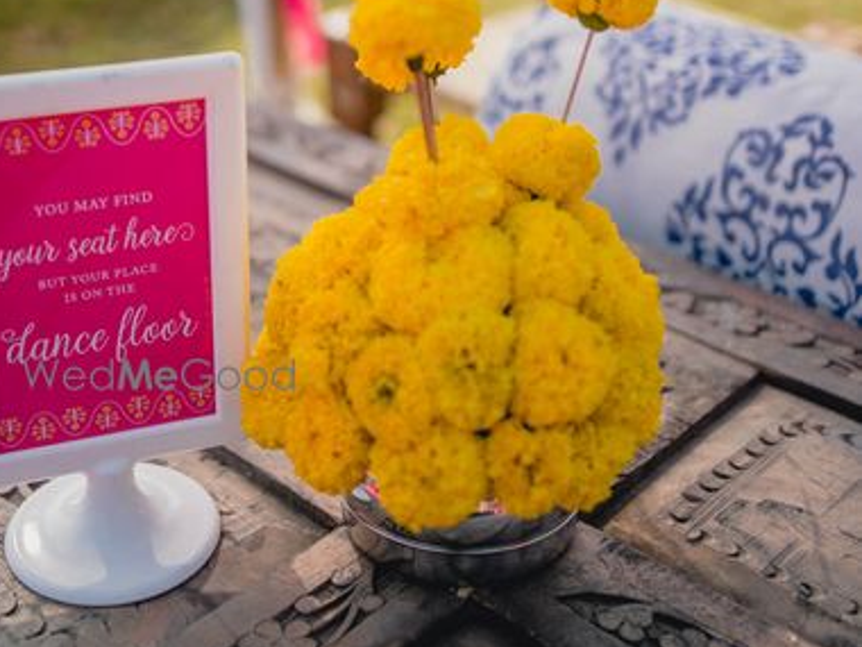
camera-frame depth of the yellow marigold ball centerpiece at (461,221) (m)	0.743
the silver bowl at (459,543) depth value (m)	0.785
